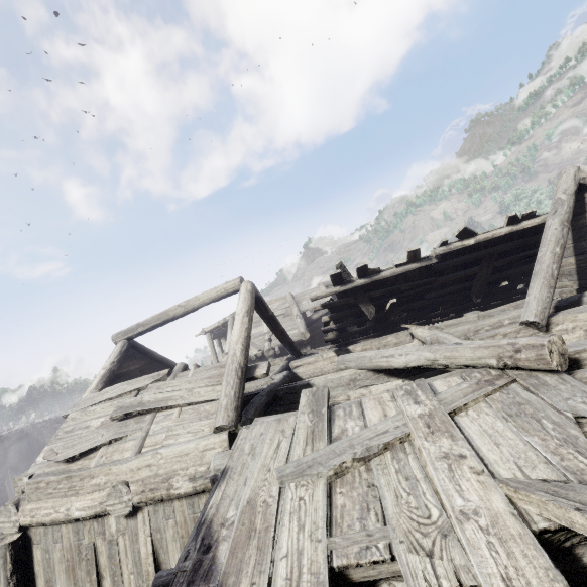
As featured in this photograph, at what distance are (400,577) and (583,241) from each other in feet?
33.5

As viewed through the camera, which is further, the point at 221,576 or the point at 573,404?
the point at 573,404

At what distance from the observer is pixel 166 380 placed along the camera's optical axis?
24.8ft

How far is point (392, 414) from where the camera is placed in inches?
172

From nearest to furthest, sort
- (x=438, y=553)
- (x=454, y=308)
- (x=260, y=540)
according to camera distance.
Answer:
(x=438, y=553) → (x=260, y=540) → (x=454, y=308)

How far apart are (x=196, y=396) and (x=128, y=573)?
311cm

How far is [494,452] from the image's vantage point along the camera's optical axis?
3184mm

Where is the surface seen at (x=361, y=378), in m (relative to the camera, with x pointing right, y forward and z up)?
(1.54, 7.35, -1.97)

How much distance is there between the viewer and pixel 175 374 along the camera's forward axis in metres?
7.69

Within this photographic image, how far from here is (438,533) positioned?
2.46 metres

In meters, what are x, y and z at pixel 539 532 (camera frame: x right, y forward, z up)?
(1.79, 2.36, -1.75)

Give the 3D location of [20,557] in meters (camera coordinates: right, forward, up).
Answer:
(-5.08, 5.70, -4.92)

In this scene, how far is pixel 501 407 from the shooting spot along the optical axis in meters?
3.82

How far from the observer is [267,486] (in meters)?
3.65

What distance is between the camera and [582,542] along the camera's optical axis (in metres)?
2.46

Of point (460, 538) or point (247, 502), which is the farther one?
point (247, 502)

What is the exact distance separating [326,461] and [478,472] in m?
1.52

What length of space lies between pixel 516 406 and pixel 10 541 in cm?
866

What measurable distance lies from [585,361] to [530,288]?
120 inches

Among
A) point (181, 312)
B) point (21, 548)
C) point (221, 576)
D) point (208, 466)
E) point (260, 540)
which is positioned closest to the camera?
point (221, 576)

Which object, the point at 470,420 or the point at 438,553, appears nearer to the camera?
the point at 438,553

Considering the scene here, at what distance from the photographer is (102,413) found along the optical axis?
23.9 ft

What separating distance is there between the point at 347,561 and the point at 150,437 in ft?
15.7
